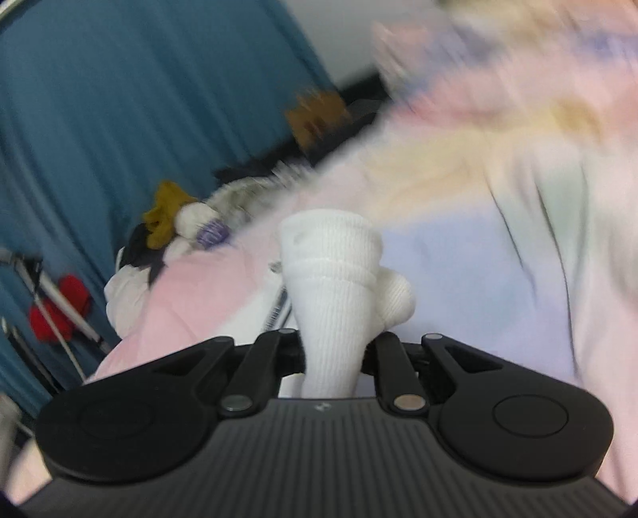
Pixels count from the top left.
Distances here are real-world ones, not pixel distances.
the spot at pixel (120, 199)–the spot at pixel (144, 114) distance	439 millimeters
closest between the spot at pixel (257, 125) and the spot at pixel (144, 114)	the spot at pixel (144, 114)
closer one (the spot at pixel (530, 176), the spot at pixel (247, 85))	the spot at pixel (530, 176)
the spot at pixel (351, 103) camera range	1336 millimeters
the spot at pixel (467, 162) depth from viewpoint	322 millimeters
